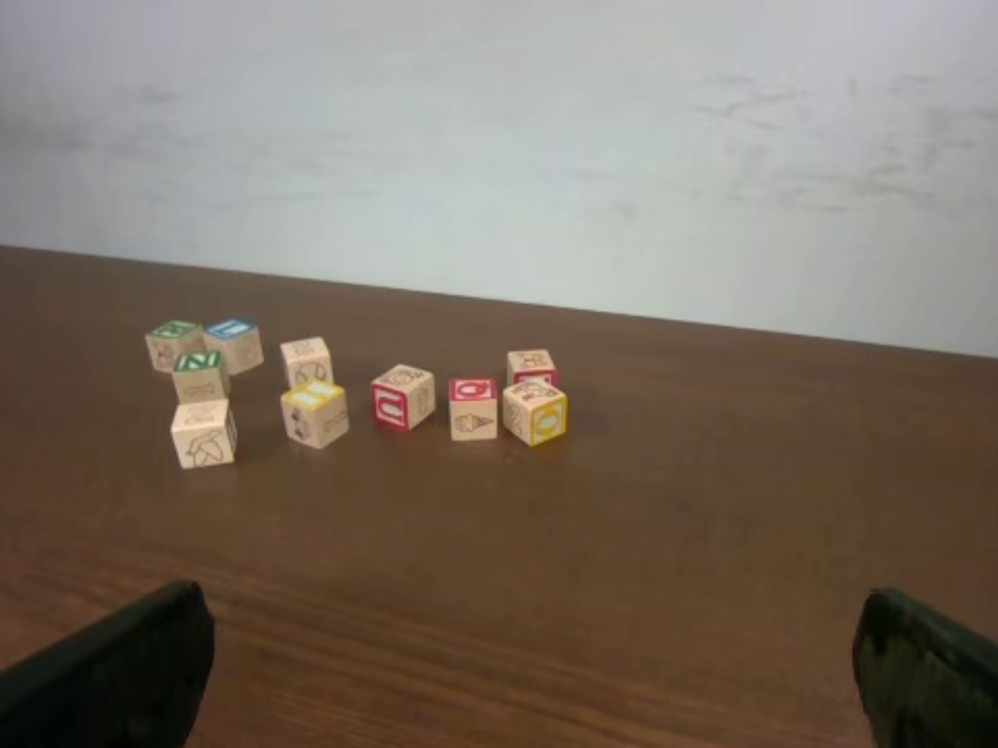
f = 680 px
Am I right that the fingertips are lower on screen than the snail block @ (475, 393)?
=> Yes.
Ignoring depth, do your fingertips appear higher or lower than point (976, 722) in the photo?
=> The fingertips are higher in the photo.
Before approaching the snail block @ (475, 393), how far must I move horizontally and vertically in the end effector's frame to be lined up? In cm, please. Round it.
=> The alignment correction needed for the snail block @ (475, 393) in the tool frame is 4cm left and 12cm down.
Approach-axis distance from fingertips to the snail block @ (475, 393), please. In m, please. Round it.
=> The approach depth from the fingertips to the snail block @ (475, 393) is about 0.32m.
